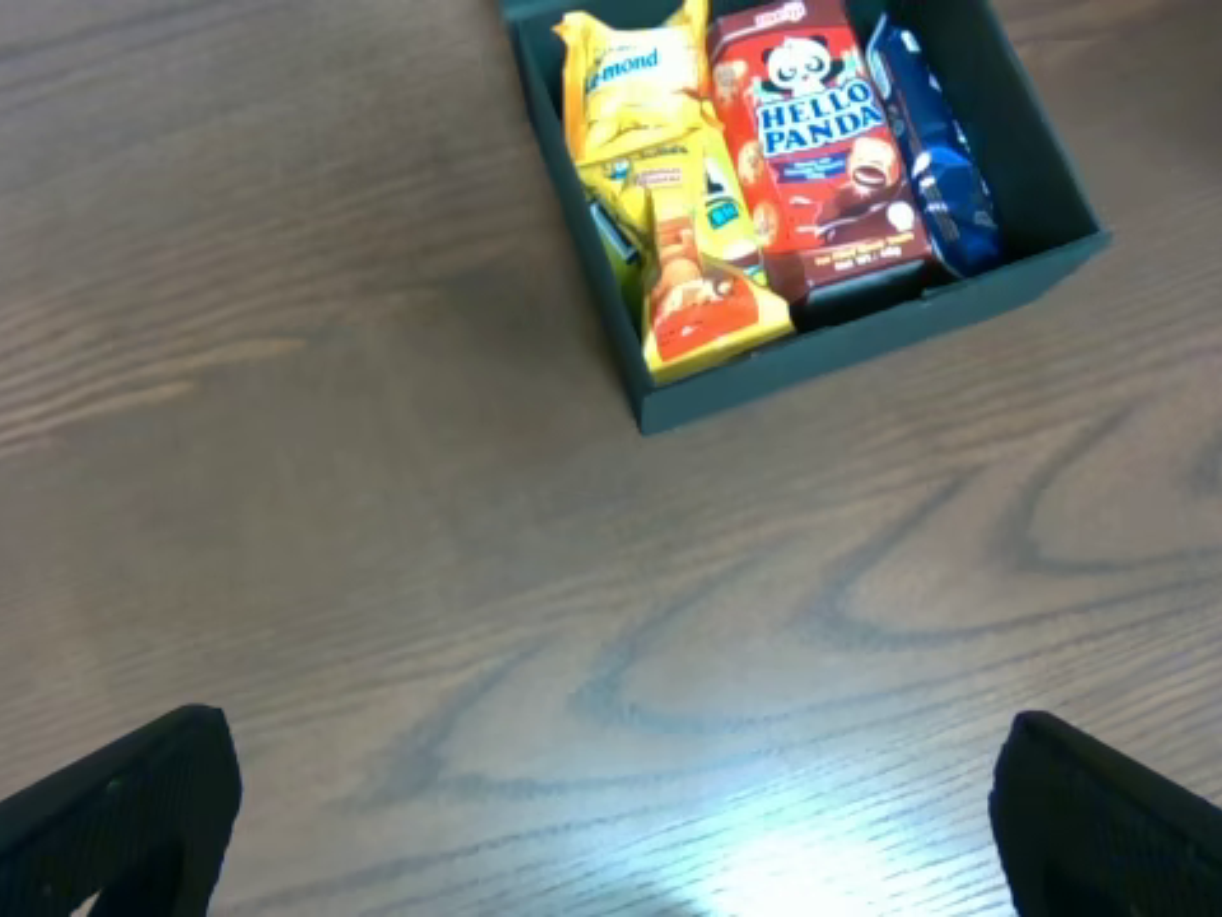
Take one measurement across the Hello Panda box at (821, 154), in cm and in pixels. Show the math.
Physical span: about 6.9 cm
Opposite edges: (742, 181), (890, 132)
Apparent span = sqrt((890 - 742)^2 + (181 - 132)^2) = 156 px
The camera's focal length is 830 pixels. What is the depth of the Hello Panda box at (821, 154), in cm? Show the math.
Distance from the camera = focal length * physical span / apparent span = 830 * 6.9 / 156 = 36.7 cm
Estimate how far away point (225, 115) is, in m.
0.446
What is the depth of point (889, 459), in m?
0.397
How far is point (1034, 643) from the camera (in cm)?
37.9
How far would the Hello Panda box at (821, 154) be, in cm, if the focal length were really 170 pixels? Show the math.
Distance from the camera = focal length * physical span / apparent span = 170 * 6.9 / 156 = 7.5 cm
